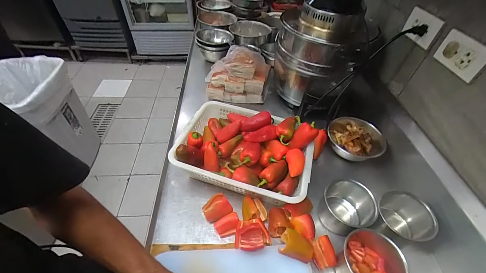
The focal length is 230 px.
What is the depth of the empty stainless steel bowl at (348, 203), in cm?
55.8
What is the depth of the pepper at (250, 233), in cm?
50.3
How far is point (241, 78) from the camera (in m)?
0.798
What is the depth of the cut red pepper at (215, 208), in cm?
55.9
